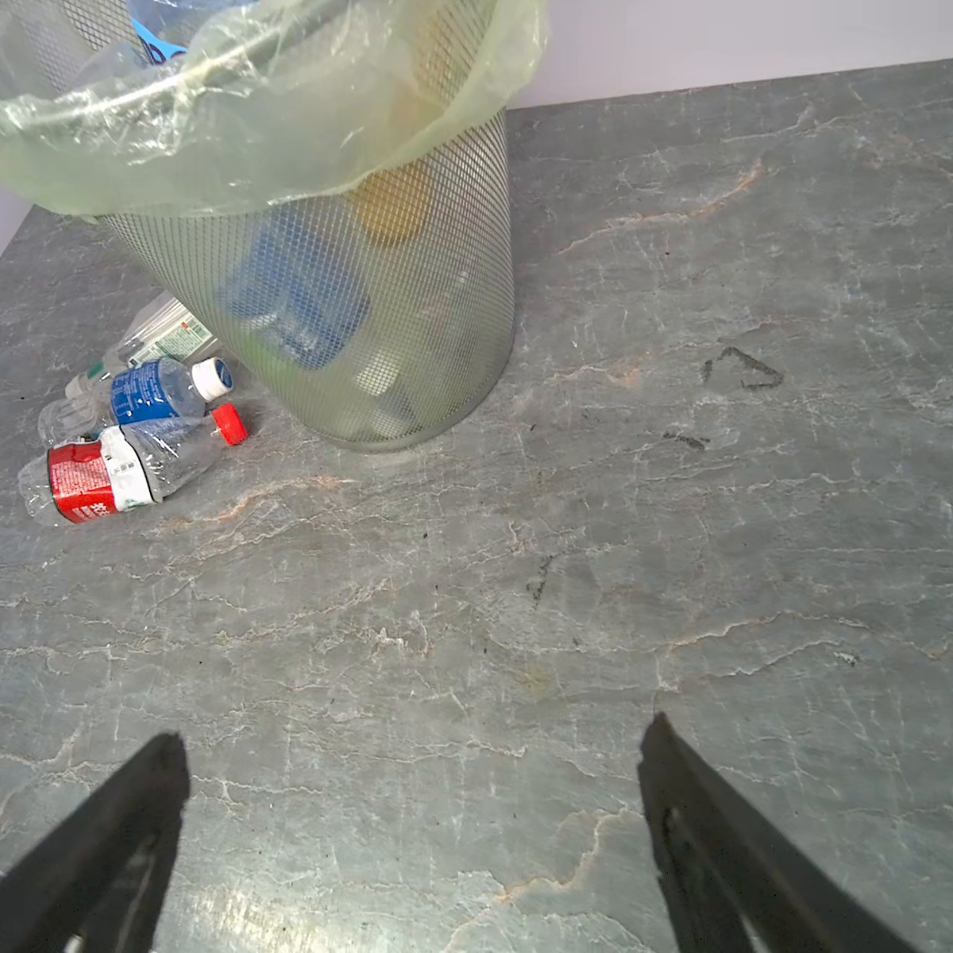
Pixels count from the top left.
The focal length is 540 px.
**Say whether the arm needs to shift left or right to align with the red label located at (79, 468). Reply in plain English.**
Left, that's it.

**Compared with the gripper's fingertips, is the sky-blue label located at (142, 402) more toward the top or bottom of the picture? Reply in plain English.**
The sky-blue label located at (142, 402) is closer to the top edge than the gripper's fingertips.

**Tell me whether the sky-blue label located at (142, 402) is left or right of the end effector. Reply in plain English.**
Left, as far as I can tell.

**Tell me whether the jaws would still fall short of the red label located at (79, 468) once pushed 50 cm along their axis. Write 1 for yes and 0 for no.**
0

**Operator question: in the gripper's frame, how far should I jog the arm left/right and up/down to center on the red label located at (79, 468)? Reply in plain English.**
Shift 25.5 cm left and 10.5 cm down.

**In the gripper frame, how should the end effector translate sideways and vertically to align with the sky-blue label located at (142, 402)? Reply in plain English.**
Go 21.9 cm left and 7.2 cm down.

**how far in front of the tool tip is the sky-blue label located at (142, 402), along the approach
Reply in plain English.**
Around 35.5 cm forward.

